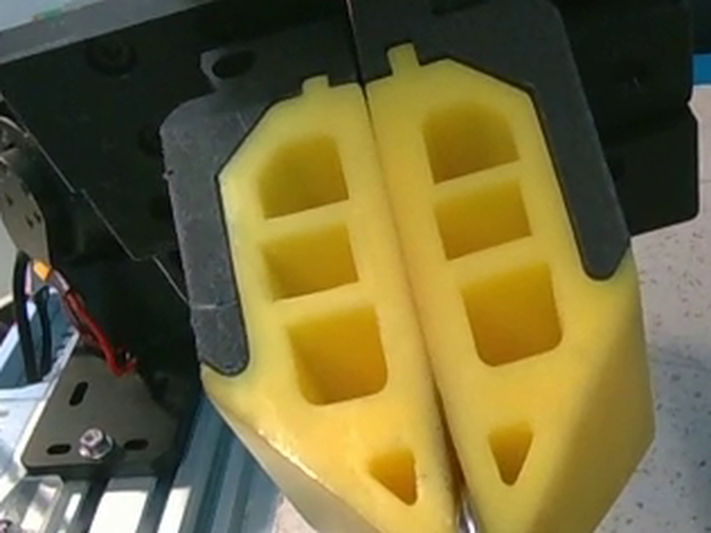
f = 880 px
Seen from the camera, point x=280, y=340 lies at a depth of 10.3 cm.
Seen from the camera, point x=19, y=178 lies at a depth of 38.4 cm.
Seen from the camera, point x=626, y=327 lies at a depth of 9.5 cm.
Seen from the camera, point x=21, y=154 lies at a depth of 38.8 cm.
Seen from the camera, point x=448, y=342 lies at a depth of 9.8 cm.
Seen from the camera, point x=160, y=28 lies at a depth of 13.1 cm.
